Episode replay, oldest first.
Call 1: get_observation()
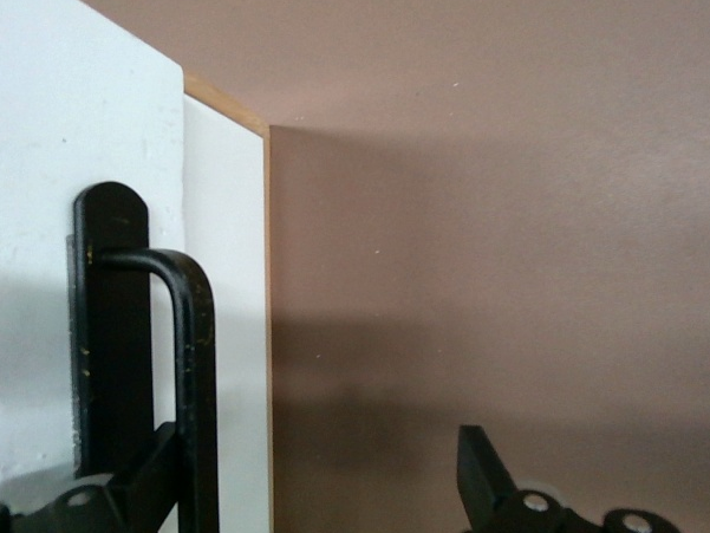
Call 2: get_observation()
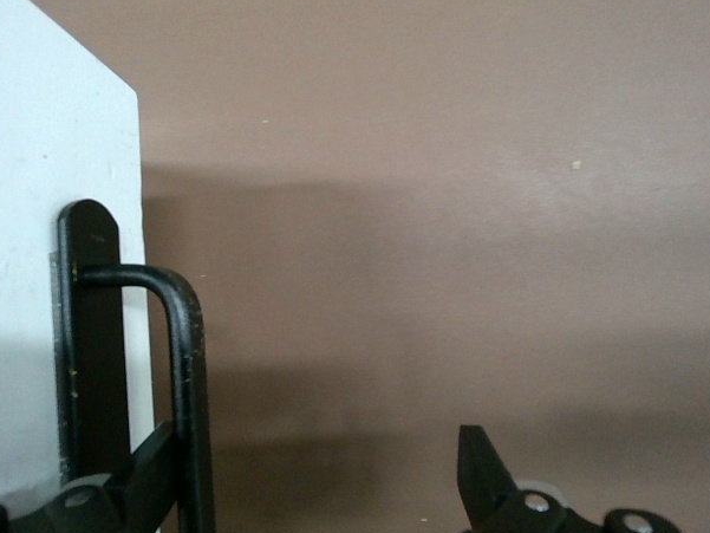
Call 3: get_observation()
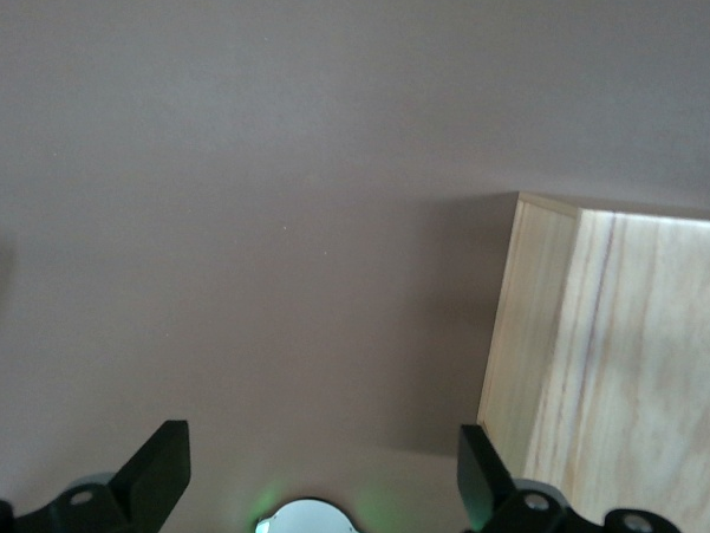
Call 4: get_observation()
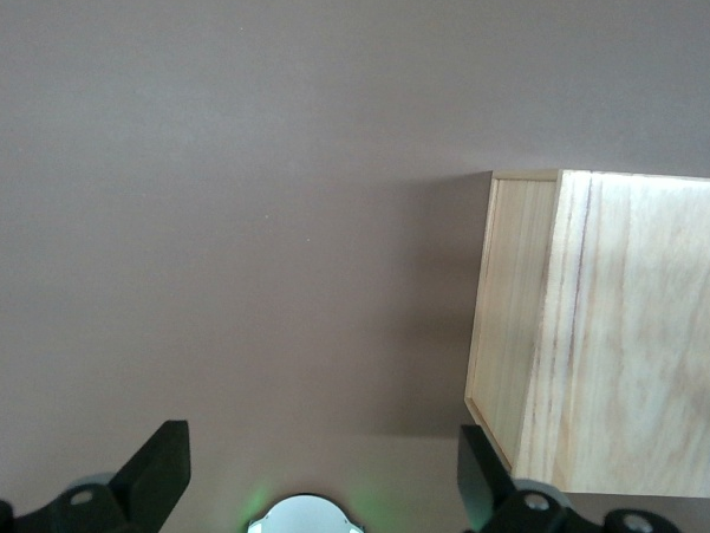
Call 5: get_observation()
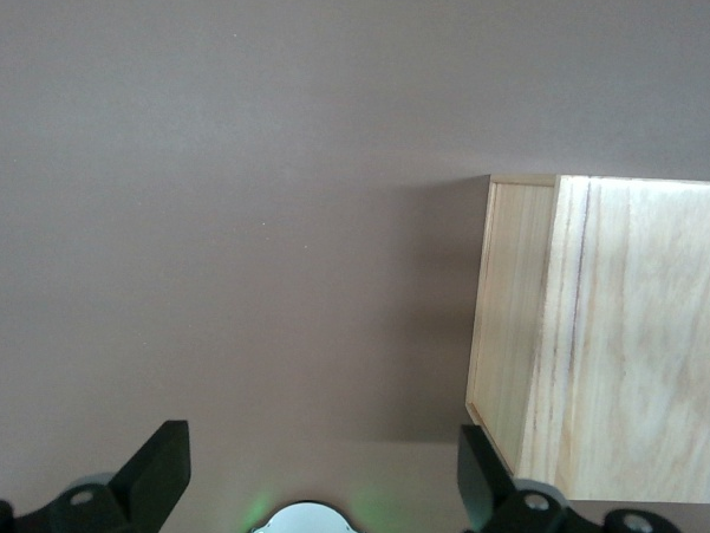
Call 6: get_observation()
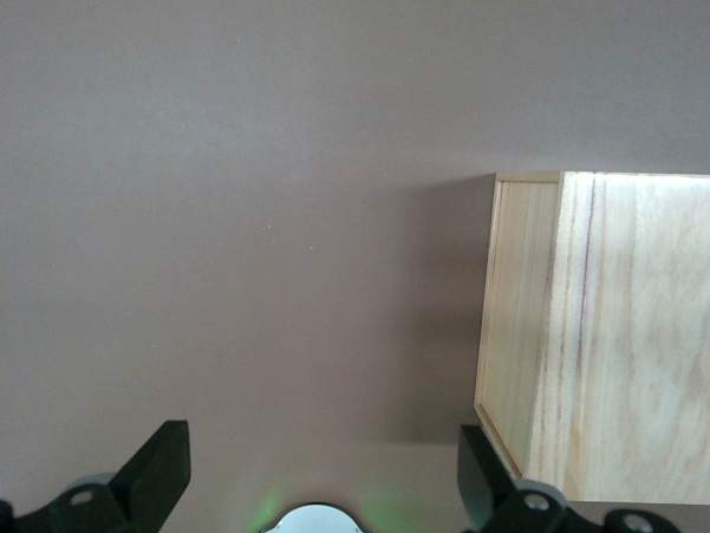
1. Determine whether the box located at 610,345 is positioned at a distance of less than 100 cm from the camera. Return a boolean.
True
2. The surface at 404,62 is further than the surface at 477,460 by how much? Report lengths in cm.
Approx. 48.2 cm.
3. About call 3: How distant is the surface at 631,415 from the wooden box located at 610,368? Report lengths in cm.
Approx. 5.6 cm.
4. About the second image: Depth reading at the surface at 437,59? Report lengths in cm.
Approx. 30.0 cm.
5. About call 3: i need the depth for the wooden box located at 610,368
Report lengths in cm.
Approx. 42.9 cm.
